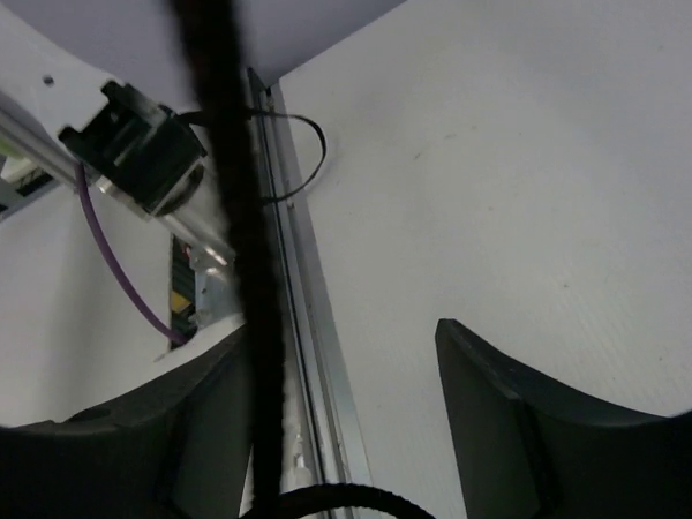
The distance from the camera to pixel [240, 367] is 4.7 inches.
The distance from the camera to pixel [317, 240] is 16.1 inches.
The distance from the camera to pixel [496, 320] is 11.6 inches.
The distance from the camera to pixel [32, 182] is 37.4 inches.
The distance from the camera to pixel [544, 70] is 15.4 inches.
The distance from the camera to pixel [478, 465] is 4.2 inches.
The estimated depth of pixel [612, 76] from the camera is 14.0 inches.
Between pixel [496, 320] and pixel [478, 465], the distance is 7.9 inches.
